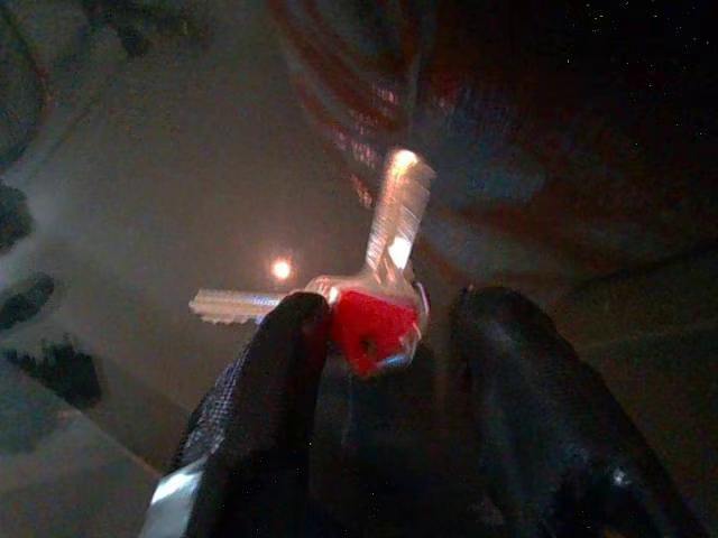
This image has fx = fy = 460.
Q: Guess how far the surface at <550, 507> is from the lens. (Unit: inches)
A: around 2.4 in
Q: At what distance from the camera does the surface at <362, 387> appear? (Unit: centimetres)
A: around 11.1 cm
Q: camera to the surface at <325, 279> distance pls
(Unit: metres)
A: around 0.119 m
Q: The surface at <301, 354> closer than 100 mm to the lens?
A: yes
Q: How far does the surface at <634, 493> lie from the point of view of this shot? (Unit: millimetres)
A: around 54 mm
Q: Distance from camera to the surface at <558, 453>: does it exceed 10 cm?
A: no
